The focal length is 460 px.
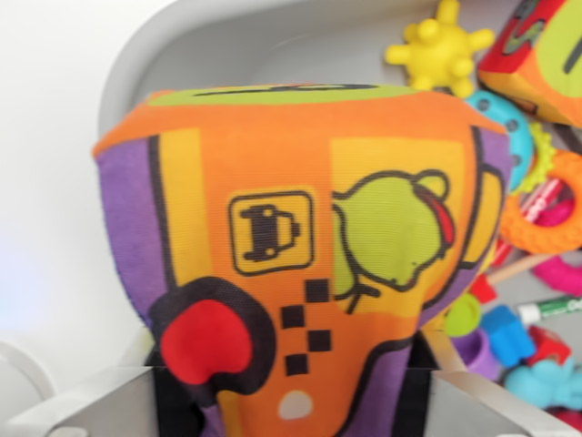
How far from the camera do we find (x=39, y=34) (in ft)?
1.274

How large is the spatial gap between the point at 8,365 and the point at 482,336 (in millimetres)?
468

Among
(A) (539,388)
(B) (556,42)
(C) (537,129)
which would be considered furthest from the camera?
(A) (539,388)

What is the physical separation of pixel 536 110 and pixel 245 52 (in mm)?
235

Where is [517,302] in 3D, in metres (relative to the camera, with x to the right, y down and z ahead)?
(0.217, 0.082, 0.457)

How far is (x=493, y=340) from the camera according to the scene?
43.3cm

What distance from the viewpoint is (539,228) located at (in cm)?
39.7

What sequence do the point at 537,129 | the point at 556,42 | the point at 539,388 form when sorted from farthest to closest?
the point at 539,388
the point at 537,129
the point at 556,42

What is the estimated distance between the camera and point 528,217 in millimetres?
417

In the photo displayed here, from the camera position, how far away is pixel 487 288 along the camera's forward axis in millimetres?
423

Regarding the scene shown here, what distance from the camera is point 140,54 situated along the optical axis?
28.7cm

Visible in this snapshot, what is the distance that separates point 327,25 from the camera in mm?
367

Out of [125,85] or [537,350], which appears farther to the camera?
[537,350]

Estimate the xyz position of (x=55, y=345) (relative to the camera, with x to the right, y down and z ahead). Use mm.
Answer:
(-247, 129, 475)

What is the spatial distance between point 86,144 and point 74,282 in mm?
138

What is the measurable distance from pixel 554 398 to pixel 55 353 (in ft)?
1.638

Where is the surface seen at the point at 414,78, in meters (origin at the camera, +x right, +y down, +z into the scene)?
(0.092, -0.111, 0.365)

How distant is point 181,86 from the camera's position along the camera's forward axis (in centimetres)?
33.5

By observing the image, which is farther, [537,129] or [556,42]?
[537,129]

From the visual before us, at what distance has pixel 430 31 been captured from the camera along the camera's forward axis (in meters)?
0.331

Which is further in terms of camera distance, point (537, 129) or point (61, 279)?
point (61, 279)

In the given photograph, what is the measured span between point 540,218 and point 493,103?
0.120m

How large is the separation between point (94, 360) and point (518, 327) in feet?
1.382
